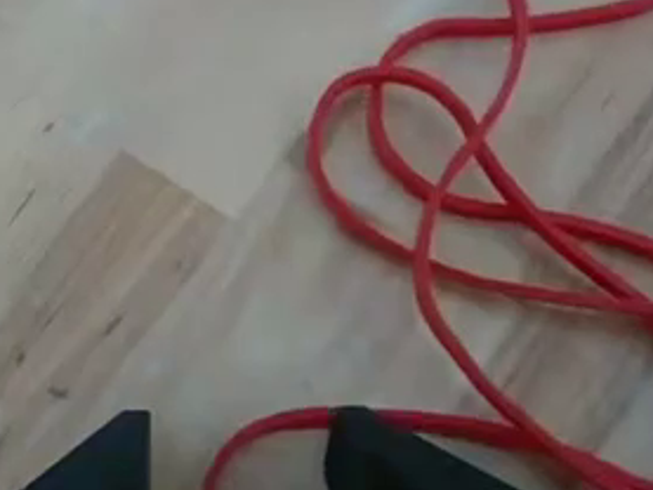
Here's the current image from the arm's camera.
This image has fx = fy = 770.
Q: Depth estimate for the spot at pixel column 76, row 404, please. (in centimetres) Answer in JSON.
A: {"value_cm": 9.6}
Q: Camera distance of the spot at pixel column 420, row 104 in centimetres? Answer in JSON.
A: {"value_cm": 11.3}
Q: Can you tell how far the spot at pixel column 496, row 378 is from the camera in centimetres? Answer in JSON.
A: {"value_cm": 10.2}
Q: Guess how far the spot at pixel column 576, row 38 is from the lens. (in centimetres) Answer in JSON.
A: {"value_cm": 11.7}
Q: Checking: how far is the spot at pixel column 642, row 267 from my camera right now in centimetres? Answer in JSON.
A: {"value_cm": 10.8}
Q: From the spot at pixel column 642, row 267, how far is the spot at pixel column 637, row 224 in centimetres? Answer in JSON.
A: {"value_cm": 0.6}
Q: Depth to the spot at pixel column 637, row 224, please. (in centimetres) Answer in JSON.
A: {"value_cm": 10.9}
